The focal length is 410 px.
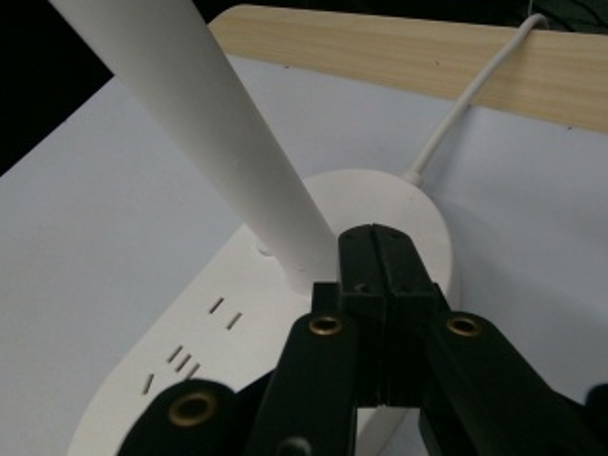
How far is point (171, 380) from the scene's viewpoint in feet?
0.522

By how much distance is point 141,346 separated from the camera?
6.90 inches

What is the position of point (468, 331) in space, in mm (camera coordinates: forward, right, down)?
(65, 27, 17)

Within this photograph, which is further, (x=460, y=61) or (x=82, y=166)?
(x=82, y=166)

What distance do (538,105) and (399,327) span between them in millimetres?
211

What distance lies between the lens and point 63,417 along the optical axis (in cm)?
21.1

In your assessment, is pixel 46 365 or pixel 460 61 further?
pixel 460 61

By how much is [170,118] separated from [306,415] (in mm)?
73

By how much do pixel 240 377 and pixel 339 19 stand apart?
0.320m

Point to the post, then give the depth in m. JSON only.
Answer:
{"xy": [213, 124], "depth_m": 0.098}

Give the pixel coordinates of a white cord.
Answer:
(462, 101)

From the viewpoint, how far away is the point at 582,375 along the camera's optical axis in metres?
0.132

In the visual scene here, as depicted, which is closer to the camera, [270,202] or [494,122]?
[270,202]

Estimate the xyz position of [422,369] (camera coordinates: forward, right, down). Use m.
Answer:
(0.074, 0.022, 0.026)

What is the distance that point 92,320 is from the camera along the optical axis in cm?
24.2

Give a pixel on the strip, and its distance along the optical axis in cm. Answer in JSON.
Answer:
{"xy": [211, 346], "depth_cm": 16.1}

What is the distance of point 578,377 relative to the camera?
132 millimetres

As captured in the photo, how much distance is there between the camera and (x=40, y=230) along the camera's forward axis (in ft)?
1.048

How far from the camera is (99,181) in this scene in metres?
0.326

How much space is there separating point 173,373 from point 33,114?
402 mm
